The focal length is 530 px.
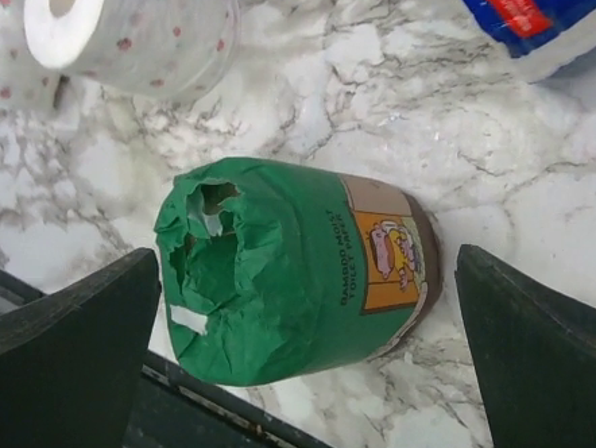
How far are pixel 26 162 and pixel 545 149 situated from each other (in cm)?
55.3

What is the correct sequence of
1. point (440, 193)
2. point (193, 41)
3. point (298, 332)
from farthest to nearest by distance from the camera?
1. point (193, 41)
2. point (440, 193)
3. point (298, 332)

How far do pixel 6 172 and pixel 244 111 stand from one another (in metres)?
0.385

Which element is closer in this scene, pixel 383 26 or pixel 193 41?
pixel 383 26

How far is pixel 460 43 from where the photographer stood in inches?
11.82

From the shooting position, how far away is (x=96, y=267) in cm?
51.7

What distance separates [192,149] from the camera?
43.8cm

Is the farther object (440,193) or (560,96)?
(440,193)

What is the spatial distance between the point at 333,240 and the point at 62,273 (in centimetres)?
42.9

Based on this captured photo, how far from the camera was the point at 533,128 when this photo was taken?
275mm

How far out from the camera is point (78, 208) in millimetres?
539

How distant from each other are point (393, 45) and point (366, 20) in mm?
29

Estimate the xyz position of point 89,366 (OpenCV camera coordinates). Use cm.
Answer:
(-4.1, 2.8, 10.8)

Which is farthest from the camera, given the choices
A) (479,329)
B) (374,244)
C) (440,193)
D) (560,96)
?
(440,193)

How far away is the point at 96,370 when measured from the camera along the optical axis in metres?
0.112

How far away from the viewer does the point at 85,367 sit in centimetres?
10.7

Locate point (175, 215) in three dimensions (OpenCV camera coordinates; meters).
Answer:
(-0.053, -0.004, 0.235)

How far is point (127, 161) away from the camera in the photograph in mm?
493

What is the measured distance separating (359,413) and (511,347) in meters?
0.253

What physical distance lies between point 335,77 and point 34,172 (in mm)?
401

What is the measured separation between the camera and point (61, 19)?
351 mm

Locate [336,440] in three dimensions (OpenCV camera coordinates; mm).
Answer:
(25, 138, 348)

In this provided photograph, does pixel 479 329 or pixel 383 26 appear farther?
pixel 383 26
